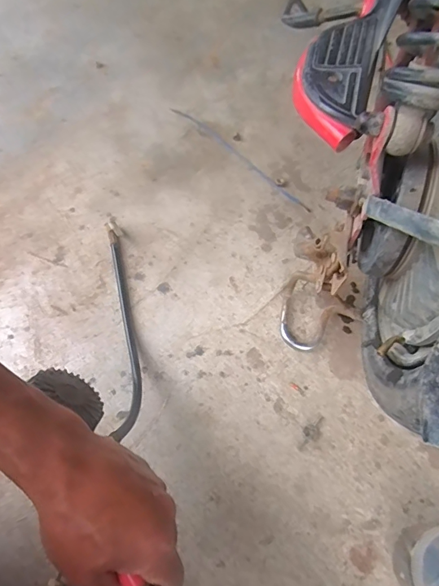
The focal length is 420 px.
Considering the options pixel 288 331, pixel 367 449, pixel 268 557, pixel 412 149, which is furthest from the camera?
pixel 288 331

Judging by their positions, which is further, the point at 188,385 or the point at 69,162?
the point at 69,162

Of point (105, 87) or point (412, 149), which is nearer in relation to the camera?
point (412, 149)

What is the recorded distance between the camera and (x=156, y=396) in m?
0.52

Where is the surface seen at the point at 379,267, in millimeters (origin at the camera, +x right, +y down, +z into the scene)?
(133, -21, 350)

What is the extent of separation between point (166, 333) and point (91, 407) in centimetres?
18.2

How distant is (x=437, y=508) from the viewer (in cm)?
47.4

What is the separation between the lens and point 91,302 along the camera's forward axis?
1.870 feet

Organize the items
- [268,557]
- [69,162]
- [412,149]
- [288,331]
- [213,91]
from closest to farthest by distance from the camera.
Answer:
[412,149] < [268,557] < [288,331] < [69,162] < [213,91]

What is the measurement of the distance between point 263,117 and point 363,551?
0.65 m

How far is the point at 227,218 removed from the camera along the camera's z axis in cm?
63.2

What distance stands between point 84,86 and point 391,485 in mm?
786

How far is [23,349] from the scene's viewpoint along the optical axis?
1.807ft

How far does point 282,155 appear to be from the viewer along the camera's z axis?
692 millimetres

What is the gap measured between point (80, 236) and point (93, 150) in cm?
15.9

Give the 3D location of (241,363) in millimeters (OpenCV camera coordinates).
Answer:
(29, 90, 540)

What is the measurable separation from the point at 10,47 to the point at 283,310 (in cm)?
71.5

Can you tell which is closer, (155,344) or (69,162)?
(155,344)

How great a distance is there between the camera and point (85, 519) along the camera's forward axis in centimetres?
25.9

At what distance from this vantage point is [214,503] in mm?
477

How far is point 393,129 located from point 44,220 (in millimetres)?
506

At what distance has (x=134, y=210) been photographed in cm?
63.2

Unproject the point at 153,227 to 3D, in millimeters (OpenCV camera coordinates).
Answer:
(-98, -97, 620)
